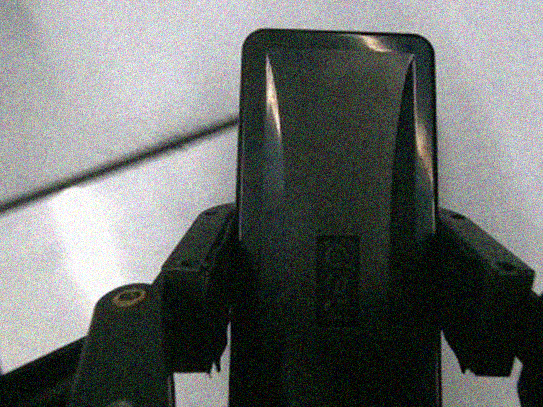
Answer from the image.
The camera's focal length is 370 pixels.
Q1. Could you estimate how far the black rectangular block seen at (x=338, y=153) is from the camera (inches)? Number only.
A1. 3.1

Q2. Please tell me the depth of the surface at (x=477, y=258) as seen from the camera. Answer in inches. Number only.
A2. 2.5

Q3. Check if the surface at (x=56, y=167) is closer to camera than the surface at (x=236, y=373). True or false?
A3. false

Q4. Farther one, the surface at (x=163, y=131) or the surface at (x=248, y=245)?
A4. surface at (x=163, y=131)

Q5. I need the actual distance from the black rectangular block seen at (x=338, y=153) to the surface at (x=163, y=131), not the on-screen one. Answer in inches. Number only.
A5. 2.7

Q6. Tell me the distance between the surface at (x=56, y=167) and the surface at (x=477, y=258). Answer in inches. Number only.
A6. 4.8

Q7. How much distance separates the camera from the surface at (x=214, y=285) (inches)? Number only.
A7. 2.7

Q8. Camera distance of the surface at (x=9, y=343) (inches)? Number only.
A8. 4.4

